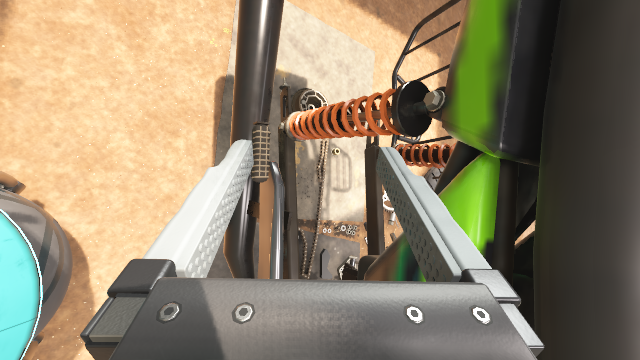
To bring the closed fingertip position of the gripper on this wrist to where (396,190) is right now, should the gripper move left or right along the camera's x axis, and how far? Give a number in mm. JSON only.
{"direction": "right", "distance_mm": 42}

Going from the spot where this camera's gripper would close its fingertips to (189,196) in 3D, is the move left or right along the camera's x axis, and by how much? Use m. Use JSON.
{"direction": "left", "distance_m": 0.051}

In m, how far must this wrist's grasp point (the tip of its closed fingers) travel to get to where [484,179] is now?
0.13

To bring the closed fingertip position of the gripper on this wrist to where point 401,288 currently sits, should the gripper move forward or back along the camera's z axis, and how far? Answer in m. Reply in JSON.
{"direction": "back", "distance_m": 0.106}

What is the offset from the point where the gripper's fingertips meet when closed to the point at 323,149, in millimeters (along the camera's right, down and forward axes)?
(16, -98, 789)

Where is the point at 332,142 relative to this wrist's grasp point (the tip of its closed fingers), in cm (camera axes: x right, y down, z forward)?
(5.1, -13.0, 83.2)

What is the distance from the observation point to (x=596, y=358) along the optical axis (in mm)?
139

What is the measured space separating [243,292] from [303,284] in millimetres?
14

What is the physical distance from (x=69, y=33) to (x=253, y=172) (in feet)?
2.21

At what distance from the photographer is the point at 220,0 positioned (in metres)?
0.82

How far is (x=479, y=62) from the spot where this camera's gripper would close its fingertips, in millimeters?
143

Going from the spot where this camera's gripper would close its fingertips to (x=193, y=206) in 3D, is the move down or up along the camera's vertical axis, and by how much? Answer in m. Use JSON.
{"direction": "down", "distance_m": 0.026}

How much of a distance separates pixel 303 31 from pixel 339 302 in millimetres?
1089

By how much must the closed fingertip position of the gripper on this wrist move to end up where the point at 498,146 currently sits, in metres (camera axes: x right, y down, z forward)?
(0.125, -0.007, 0.009)

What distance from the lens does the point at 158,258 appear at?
0.08 m

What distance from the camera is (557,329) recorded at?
154mm

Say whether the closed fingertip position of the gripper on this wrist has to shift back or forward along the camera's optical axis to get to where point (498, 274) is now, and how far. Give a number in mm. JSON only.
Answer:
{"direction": "back", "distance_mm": 89}

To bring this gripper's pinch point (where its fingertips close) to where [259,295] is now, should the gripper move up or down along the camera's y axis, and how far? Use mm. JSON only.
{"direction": "down", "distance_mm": 42}

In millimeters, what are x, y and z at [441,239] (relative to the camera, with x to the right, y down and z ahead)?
(44, 22, 93)

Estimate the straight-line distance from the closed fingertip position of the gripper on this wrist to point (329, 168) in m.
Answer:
0.82
